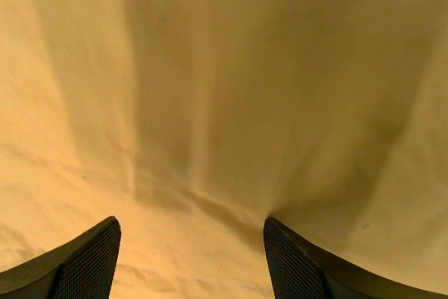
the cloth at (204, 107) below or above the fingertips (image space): above
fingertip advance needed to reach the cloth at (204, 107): 0.7 inches
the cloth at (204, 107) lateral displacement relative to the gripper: right: 0.2 inches
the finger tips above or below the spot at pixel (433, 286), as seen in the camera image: above
